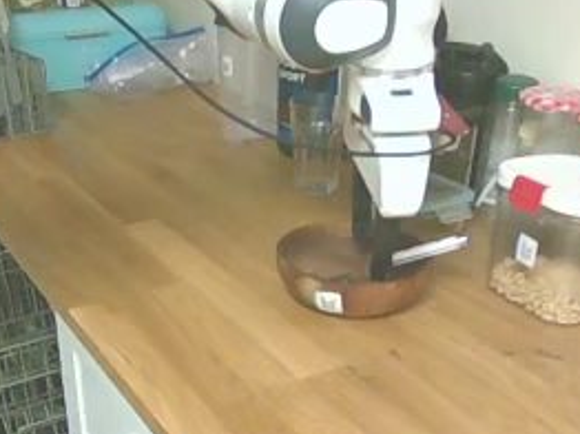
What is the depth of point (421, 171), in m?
0.786
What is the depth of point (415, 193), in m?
0.796
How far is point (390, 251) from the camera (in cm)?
88.0
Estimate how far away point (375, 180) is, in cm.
82.6
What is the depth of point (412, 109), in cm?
77.3
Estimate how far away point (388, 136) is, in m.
0.784
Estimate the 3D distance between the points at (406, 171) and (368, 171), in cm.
7.2
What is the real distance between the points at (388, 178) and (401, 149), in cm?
2.8
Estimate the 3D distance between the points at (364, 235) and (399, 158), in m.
0.200
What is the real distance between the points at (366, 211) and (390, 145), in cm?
18.2
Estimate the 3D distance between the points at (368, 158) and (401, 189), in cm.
7.3
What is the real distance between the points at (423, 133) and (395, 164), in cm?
4.0
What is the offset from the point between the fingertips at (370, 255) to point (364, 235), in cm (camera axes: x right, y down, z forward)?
-0.2, -2.5, 3.1
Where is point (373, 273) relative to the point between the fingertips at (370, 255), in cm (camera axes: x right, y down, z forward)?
-0.5, 2.2, -4.3
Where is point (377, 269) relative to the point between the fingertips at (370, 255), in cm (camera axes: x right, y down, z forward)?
-0.1, 1.8, -4.7
